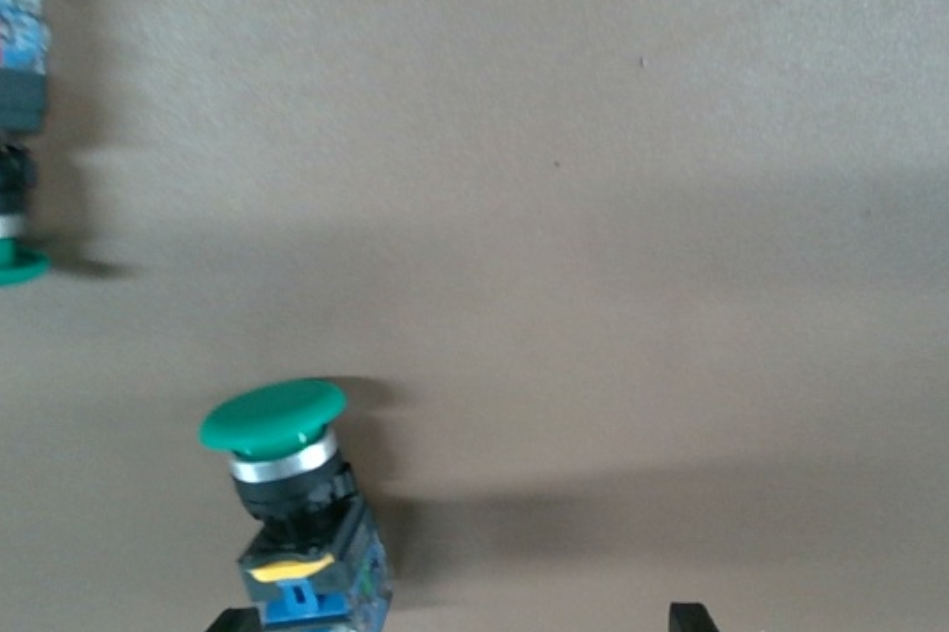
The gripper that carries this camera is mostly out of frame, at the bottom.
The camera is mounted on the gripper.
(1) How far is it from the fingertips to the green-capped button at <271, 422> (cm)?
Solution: about 7.2 centimetres
